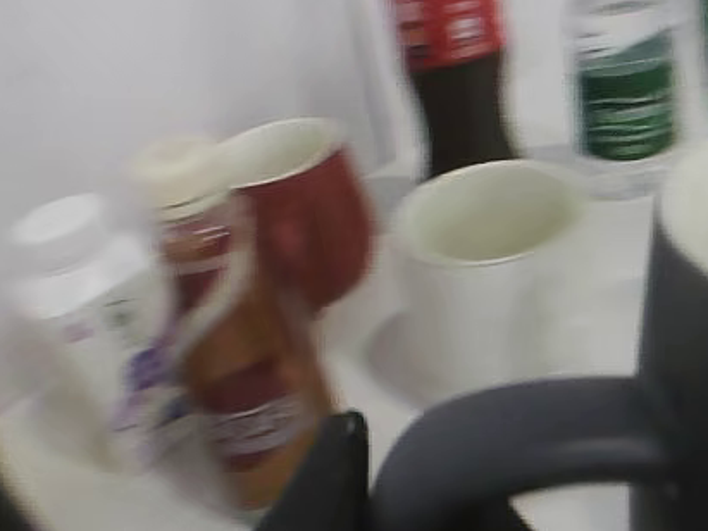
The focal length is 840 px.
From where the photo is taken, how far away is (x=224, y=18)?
19.87 inches

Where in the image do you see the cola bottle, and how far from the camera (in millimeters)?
(445, 47), 433 millimeters

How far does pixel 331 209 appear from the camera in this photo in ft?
1.508

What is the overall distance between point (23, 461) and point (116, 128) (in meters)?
0.183

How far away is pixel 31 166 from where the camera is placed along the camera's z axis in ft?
1.476

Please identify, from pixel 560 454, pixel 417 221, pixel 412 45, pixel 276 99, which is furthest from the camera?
pixel 276 99

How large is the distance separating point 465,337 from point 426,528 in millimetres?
257

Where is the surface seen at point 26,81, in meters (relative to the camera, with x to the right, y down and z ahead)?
(-0.167, -0.094, 0.436)

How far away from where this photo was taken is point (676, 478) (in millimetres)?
82

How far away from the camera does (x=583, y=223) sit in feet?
1.088

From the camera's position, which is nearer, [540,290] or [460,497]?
[460,497]

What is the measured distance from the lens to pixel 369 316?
1.510 feet

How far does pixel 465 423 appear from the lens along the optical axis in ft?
0.290

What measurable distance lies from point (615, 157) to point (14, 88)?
32.5 cm

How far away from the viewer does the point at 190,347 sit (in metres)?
0.312

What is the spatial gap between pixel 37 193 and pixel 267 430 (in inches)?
8.50

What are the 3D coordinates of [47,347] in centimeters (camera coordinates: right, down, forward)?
(-13.4, 3.6, 37.4)

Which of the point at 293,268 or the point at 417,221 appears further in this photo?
the point at 293,268
